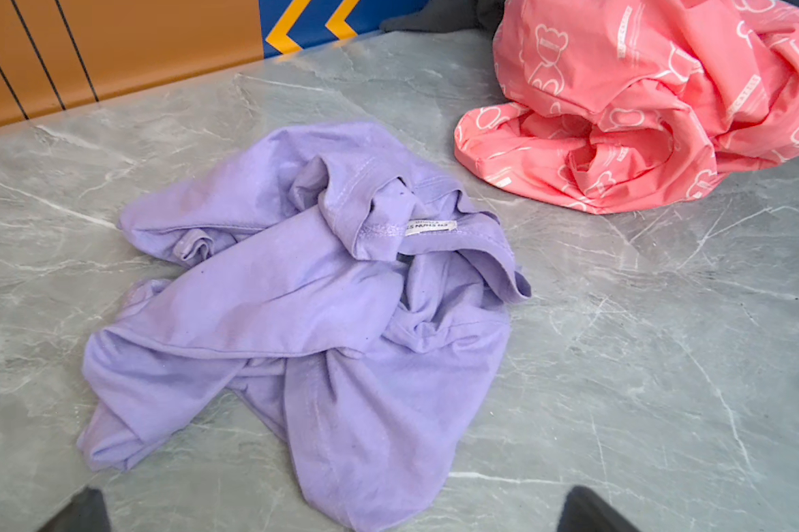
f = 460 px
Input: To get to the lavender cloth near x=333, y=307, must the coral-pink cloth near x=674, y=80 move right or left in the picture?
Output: left
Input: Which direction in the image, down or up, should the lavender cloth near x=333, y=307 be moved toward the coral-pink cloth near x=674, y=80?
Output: up
